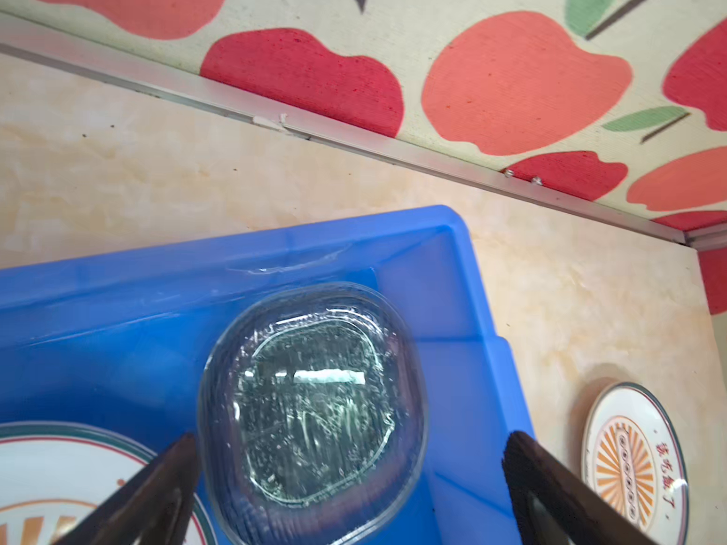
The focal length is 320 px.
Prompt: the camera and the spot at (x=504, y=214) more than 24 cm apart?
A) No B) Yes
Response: B

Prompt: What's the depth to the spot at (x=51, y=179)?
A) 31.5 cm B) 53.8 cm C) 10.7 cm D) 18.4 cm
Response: D

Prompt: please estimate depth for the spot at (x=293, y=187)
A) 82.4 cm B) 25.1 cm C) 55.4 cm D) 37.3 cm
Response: B

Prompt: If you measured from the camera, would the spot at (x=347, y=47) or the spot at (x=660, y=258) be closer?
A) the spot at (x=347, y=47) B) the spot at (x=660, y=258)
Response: A

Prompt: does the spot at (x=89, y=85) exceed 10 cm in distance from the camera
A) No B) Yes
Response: B

